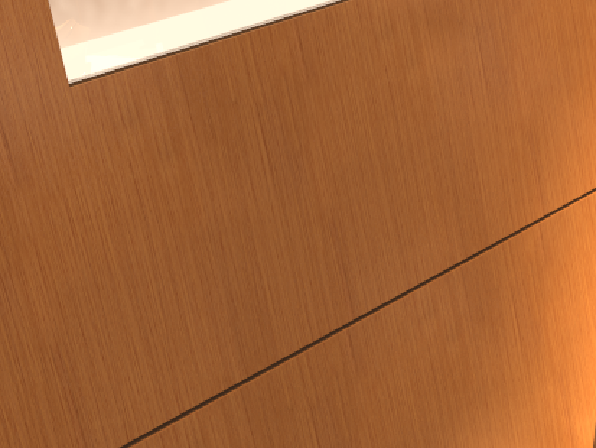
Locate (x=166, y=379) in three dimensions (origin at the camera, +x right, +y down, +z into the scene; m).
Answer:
(-0.19, 0.22, 1.91)

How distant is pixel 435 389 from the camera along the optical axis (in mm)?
2274

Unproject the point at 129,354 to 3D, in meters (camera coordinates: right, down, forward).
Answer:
(-0.23, 0.18, 1.86)

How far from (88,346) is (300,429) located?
423 mm

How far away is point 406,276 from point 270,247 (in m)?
0.30

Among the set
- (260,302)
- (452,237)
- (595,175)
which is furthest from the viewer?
(595,175)

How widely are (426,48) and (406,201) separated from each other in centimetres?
26

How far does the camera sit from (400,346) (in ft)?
7.24

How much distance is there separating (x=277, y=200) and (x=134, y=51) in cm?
34

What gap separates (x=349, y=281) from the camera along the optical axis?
2.11 m

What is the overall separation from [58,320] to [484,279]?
2.78 feet

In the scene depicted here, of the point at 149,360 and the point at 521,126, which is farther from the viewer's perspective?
the point at 521,126

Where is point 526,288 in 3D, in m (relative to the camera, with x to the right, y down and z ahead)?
(0.43, 0.12, 2.40)

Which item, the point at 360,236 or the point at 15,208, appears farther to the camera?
the point at 360,236

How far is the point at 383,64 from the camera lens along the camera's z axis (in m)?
2.10

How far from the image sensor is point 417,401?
88.5 inches

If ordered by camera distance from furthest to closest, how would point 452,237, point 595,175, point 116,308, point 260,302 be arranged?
point 595,175
point 452,237
point 260,302
point 116,308

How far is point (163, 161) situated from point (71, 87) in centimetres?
18

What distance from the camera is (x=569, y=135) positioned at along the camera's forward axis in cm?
243

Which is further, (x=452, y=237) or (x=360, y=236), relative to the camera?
(x=452, y=237)

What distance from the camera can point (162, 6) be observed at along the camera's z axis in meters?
1.83

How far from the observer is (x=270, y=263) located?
6.58 feet

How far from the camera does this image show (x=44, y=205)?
5.74 ft
